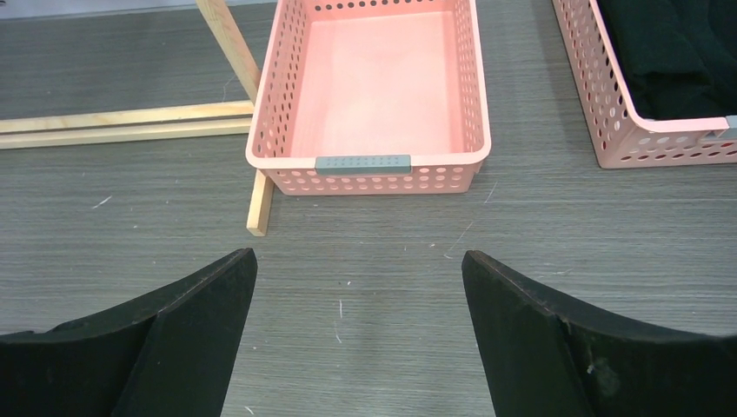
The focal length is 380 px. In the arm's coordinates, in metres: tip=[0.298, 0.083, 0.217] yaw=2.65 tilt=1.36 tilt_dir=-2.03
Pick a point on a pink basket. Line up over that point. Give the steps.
Pink basket: at (369, 126)
Where the gripper would land: (393, 341)
Error right in the picture ~ -0.017 m
Error up in the picture ~ 0.231 m
Picture right, in the arm's axes = (cos(yaw), sin(yaw)) = (cos(2.65), sin(2.65)) = (-0.882, 0.472)
Picture up, in the arm's axes = (-sin(yaw), cos(yaw)) = (-0.472, -0.882)
Move = error right * picture right + error up * picture up = -0.017 * (-0.882, 0.472) + 0.231 * (-0.472, -0.882) = (-0.094, -0.212) m
New position = tip + move = (0.298, 0.083) + (-0.094, -0.212) = (0.204, -0.129) m
Length of the move = sqrt((-0.094)**2 + (-0.212)**2) = 0.232 m
Lined up before the move (within 0.02 m)? 0.232 >= 0.02, so no
